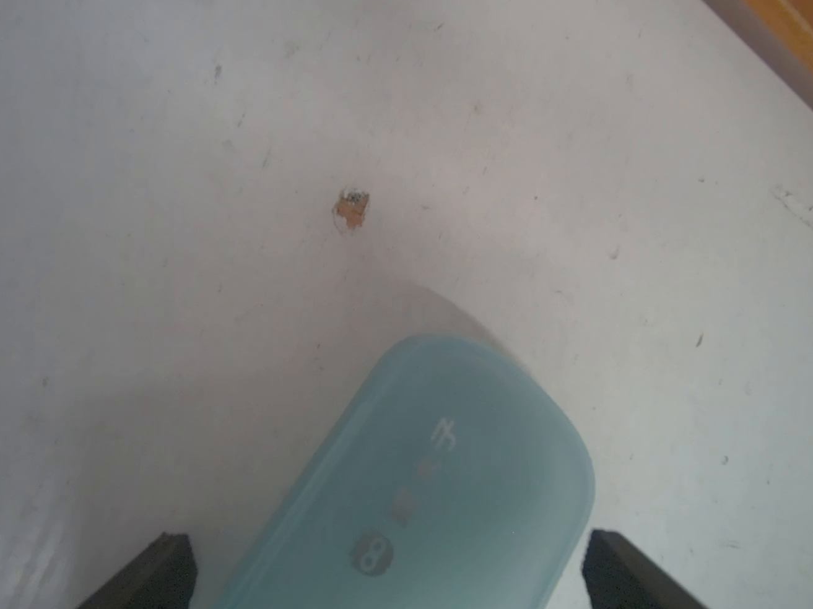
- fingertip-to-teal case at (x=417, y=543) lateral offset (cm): right: 1.3
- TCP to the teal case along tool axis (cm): 1.1
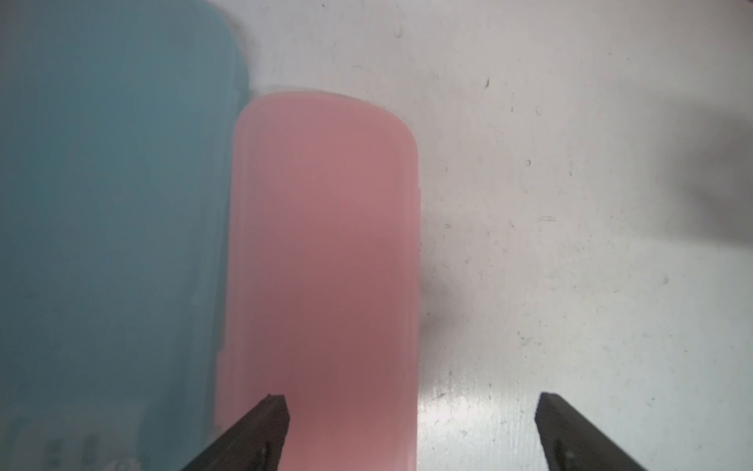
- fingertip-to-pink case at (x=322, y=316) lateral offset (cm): left: 3.5
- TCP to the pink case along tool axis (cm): 3.3
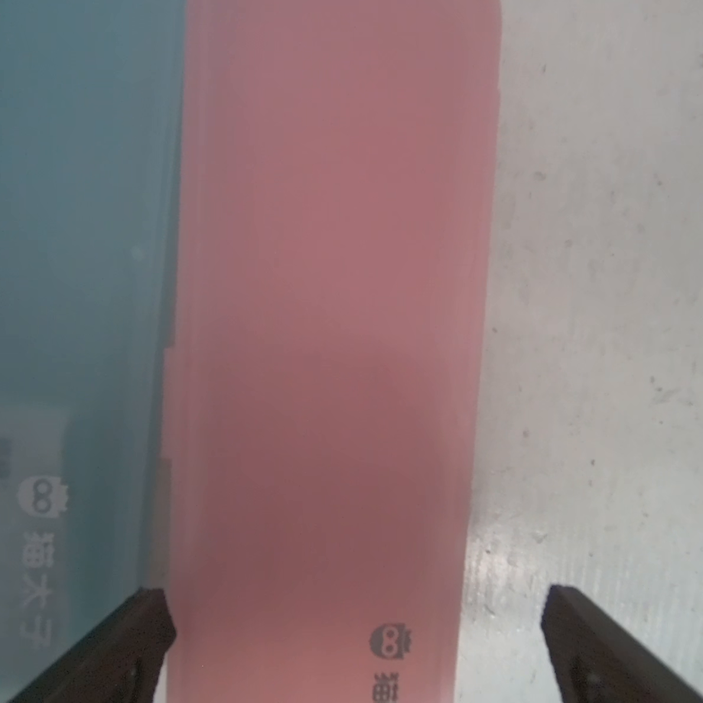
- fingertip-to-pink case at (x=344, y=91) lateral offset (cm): right: 0.2
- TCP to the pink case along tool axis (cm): 6.5
